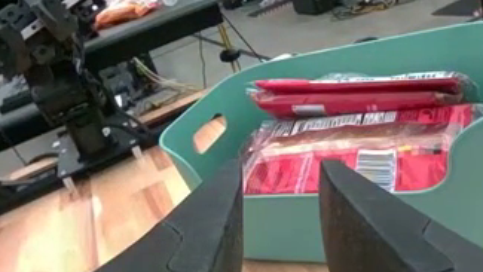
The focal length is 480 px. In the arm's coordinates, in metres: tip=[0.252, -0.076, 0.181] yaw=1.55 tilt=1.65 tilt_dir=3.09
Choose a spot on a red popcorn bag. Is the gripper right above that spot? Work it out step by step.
Red popcorn bag: pixel (308, 104)
Where the gripper would land: below the image
Error right in the image ≈ 0.020 m
Error up in the image ≈ 0.274 m
Image right, in the arm's axes = (cos(yaw), sin(yaw)) = (cos(1.55), sin(1.55)) = (0.021, 1.000)
Image up, in the arm's axes = (-sin(yaw), cos(yaw)) = (-1.000, 0.021)
Move = error right × image right + error up × image up = 0.020 × (0.021, 1.000) + 0.274 × (-1.000, 0.021) = (-0.274, 0.026) m
New position = tip + move = (0.252, -0.076) + (-0.274, 0.026) = (-0.022, -0.050) m
Length of the move = √((-0.274)² + 0.026²) = 0.275 m
Lined up (within 0.02 m)? 0.275 ≥ 0.02, so no
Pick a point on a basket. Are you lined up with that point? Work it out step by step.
Basket: pixel (479, 201)
Where the gripper would land: below the image
Error right in the image ≈ 0.097 m
Error up in the image ≈ 0.158 m
Image right, in the arm's axes = (cos(yaw), sin(yaw)) = (cos(1.55), sin(1.55)) = (0.021, 1.000)
Image up, in the arm's axes = (-sin(yaw), cos(yaw)) = (-1.000, 0.021)
Move = error right × image right + error up × image up = 0.097 × (0.021, 1.000) + 0.158 × (-1.000, 0.021) = (-0.156, 0.100) m
New position = tip + move = (0.252, -0.076) + (-0.156, 0.100) = (0.096, 0.024) m
Length of the move = √((-0.156)² + 0.100²) = 0.185 m
Lined up (within 0.02 m)? 0.185 ≥ 0.02, so no
